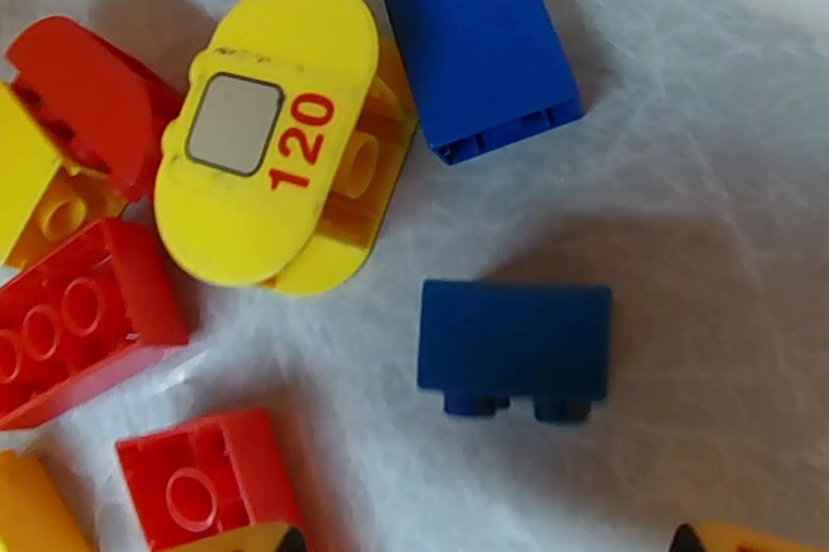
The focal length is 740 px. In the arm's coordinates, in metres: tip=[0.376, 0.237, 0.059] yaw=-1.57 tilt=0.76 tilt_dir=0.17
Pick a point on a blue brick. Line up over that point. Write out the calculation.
Blue brick: pixel (489, 71)
Where the gripper would land: (523, 479)
Error right in the image ≈ -0.003 m
Error up in the image ≈ 0.081 m
Image right, in the arm's axes = (cos(yaw), sin(yaw)) = (cos(-1.57), sin(-1.57)) = (0.001, -1.000)
Image up, in the arm's axes = (-sin(yaw), cos(yaw)) = (1.000, 0.001)
Move = error right × image right + error up × image up = -0.003 × (0.001, -1.000) + 0.081 × (1.000, 0.001) = (0.081, 0.003) m
Target = tip + move = (0.376, 0.237) + (0.081, 0.003) = (0.457, 0.240) m
Length of the move = √(0.081² + 0.003²) = 0.081 m
Already lined up (within 0.02 m)? 0.081 ≥ 0.02, so no
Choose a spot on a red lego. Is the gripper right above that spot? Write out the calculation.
Red lego: pixel (91, 313)
Where the gripper would land: (523, 479)
Error right in the image ≈ -0.097 m
Error up in the image ≈ 0.033 m
Image right, in the arm's axes = (cos(yaw), sin(yaw)) = (cos(-1.57), sin(-1.57)) = (0.001, -1.000)
Image up, in the arm's axes = (-sin(yaw), cos(yaw)) = (1.000, 0.001)
Move = error right × image right + error up × image up = -0.097 × (0.001, -1.000) + 0.033 × (1.000, 0.001) = (0.033, 0.097) m
Target = tip + move = (0.376, 0.237) + (0.033, 0.097) = (0.409, 0.334) m
Length of the move = √(0.033² + 0.097²) = 0.102 m
Lined up (within 0.02 m)? 0.102 ≥ 0.02, so no
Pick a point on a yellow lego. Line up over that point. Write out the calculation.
Yellow lego: pixel (3, 530)
Where the gripper would land: (523, 479)
Error right in the image ≈ -0.124 m
Error up in the image ≈ -0.024 m
Image right, in the arm's axes = (cos(yaw), sin(yaw)) = (cos(-1.57), sin(-1.57)) = (0.001, -1.000)
Image up, in the arm's axes = (-sin(yaw), cos(yaw)) = (1.000, 0.001)
Move = error right × image right + error up × image up = -0.124 × (0.001, -1.000) + (-0.024) × (1.000, 0.001) = (-0.024, 0.124) m
Target = tip + move = (0.376, 0.237) + (-0.024, 0.124) = (0.352, 0.361) m
Length of the move = √((-0.024)² + 0.124²) = 0.126 m
Already lined up (within 0.02 m)? 0.126 ≥ 0.02, so no
